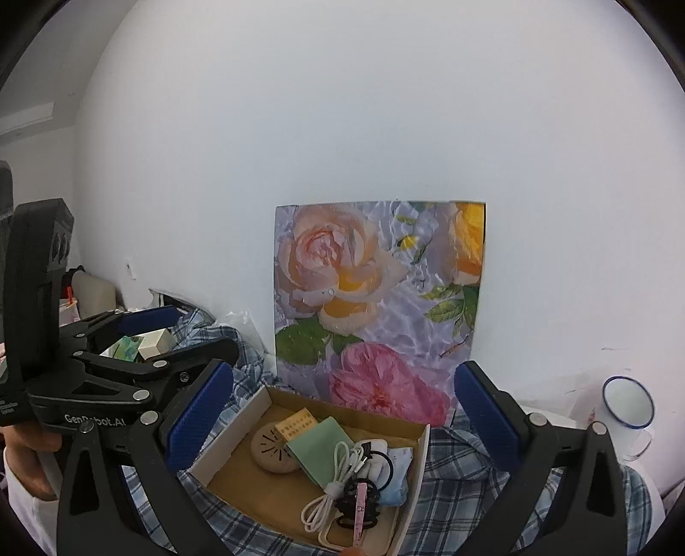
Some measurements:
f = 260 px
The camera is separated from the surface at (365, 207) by 30.8 cm.
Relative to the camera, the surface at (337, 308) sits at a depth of 34.5 cm.
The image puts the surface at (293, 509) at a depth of 20.5 cm.
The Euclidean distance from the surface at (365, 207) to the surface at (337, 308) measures 13.4 cm.
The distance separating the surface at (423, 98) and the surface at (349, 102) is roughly 9.8 cm.
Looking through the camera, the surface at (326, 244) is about 34.2 cm away.
